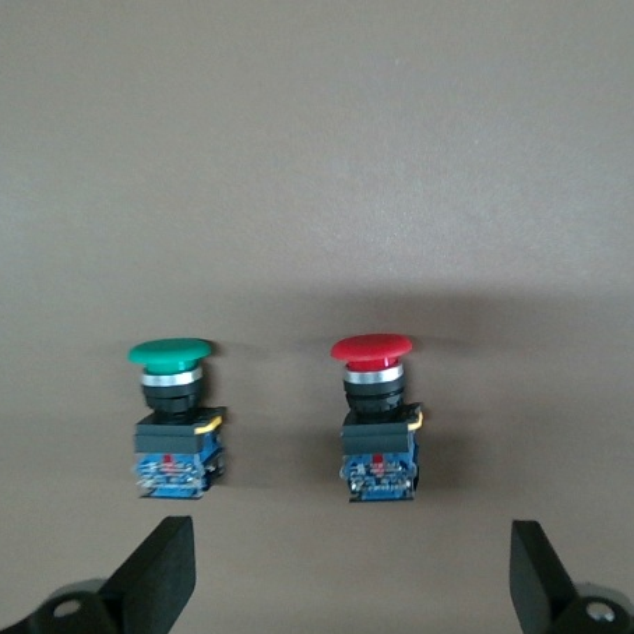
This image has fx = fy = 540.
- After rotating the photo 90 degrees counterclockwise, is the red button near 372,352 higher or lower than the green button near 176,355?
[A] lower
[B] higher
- [B]
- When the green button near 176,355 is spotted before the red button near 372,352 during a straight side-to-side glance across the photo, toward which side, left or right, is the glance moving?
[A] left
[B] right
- [B]
